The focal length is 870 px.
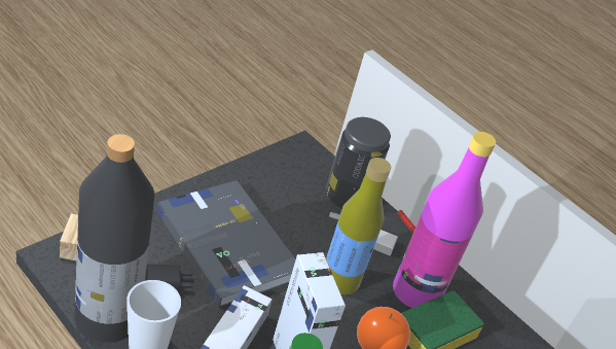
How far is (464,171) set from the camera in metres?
1.154

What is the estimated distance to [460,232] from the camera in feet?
3.904

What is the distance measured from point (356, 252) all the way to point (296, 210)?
0.653ft

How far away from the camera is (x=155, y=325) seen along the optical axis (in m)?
1.052

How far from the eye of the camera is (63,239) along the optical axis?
3.972ft

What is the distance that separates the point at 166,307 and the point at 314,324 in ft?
0.651

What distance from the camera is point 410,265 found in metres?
1.261

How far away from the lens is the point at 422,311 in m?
1.253

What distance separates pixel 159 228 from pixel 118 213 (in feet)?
1.068

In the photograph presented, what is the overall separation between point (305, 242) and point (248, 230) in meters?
0.096

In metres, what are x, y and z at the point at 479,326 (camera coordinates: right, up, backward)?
(0.244, -0.216, -1.255)

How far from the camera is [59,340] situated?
2.183 m

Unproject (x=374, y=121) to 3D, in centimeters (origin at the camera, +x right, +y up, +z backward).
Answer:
(10.5, 8.2, -138.0)

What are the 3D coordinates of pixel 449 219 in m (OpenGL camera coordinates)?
(0.189, -0.060, -1.177)

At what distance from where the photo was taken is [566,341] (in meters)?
1.438

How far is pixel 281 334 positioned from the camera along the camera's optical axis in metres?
1.167
